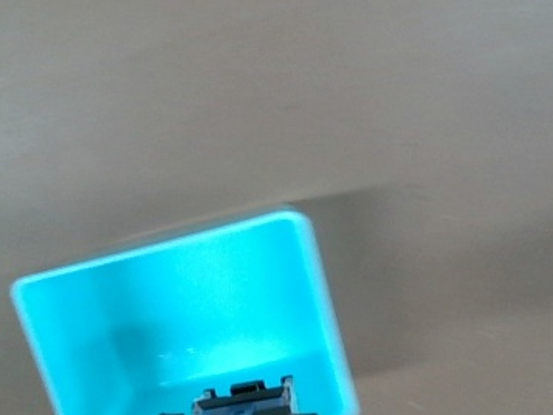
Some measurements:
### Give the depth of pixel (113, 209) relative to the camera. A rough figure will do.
approximately 34 cm

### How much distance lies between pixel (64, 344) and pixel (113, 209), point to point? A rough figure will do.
approximately 8 cm

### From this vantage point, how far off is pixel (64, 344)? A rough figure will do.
approximately 30 cm

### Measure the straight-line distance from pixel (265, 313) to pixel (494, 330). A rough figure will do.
approximately 13 cm

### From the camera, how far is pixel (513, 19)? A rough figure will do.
approximately 32 cm

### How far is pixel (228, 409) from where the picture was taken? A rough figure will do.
approximately 16 cm

